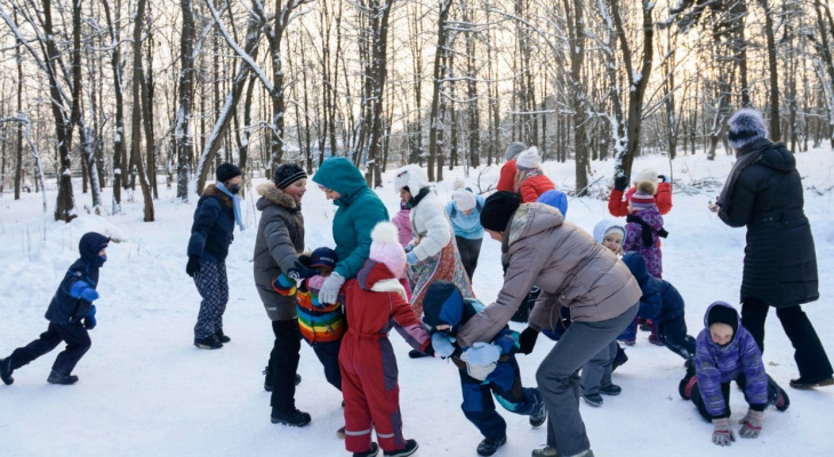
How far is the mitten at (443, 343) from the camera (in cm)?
280.5
